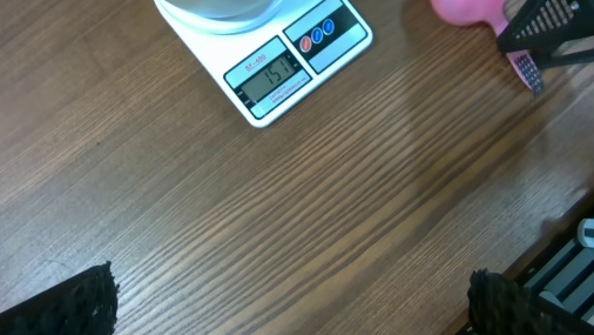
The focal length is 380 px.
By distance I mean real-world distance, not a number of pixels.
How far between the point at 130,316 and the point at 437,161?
1.053 feet

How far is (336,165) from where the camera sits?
0.370 m

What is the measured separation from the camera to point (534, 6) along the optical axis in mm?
291

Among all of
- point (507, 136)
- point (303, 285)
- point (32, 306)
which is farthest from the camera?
point (507, 136)

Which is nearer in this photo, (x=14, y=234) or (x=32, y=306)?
(x=32, y=306)

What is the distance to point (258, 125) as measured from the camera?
35.7 cm

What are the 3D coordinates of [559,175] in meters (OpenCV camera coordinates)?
(0.262, 0.008, 0.374)

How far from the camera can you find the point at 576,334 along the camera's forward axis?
65mm

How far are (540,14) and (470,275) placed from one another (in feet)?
0.770

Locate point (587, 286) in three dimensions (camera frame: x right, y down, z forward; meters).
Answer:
(0.271, 0.111, 0.352)

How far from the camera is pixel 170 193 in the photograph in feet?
1.192

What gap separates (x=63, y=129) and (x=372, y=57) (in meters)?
0.314

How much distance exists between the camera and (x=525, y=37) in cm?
30.6

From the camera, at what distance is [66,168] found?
36.4cm

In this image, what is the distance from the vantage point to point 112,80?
377mm

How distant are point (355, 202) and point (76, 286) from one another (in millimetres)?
303

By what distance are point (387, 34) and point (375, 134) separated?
0.108 m

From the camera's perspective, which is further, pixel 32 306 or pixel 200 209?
pixel 200 209

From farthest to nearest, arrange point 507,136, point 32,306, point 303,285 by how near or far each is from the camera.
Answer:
1. point 507,136
2. point 303,285
3. point 32,306

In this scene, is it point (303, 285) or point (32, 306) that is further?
point (303, 285)

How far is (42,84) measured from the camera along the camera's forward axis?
37.5 cm

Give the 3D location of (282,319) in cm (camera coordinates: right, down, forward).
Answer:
(-1.3, 13.7, 35.1)

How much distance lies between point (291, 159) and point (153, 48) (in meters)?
0.180
